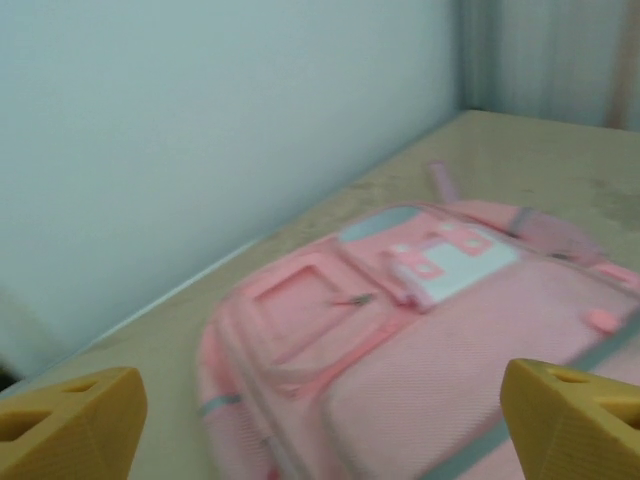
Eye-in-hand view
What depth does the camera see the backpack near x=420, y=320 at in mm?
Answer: ~293 mm
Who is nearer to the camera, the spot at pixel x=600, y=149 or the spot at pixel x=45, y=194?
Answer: the spot at pixel x=45, y=194
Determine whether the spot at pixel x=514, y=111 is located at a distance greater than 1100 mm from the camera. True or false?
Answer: false
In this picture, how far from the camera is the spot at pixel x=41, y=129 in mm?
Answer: ~454 mm
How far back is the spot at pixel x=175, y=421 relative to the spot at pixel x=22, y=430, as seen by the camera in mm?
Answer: ~317 mm
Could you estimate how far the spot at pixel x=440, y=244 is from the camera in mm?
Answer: ~369 mm
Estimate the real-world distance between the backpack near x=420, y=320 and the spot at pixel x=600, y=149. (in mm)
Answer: ~492 mm
